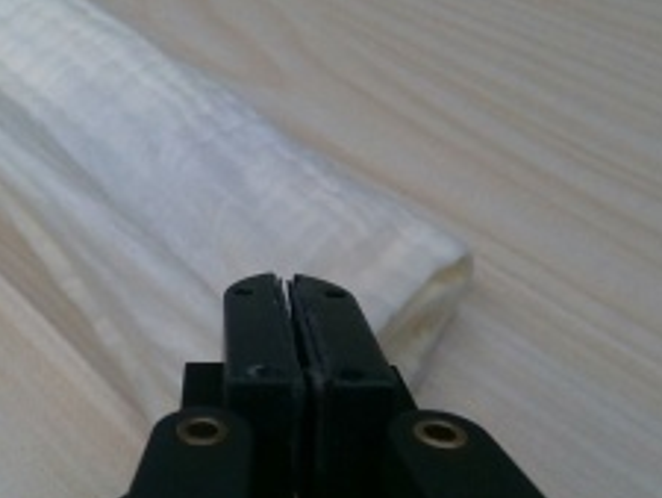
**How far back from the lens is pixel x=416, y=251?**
about 13.3 centimeters

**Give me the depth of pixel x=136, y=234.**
about 13.9 centimeters

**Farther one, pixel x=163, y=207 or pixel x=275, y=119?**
pixel x=275, y=119

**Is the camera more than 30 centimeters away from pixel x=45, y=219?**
no

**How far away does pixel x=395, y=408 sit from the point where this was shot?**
about 7.6 centimeters

